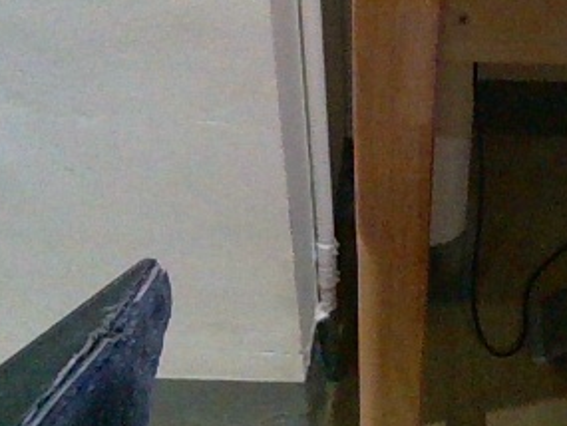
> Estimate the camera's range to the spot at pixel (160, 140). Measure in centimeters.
75.1 cm
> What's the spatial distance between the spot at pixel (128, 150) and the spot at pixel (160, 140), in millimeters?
33 mm
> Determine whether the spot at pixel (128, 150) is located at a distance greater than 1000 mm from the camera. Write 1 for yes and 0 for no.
0
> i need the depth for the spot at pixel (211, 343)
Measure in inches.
35.9 in
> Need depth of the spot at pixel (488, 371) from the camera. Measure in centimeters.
106.4 cm
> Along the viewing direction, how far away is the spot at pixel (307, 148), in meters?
0.817 m
